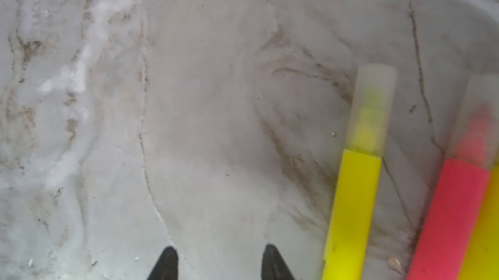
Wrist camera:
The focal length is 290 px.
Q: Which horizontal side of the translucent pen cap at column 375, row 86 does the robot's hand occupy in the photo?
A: left
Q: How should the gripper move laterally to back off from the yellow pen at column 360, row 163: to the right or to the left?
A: left
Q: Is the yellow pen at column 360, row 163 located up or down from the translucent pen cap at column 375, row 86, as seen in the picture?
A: down
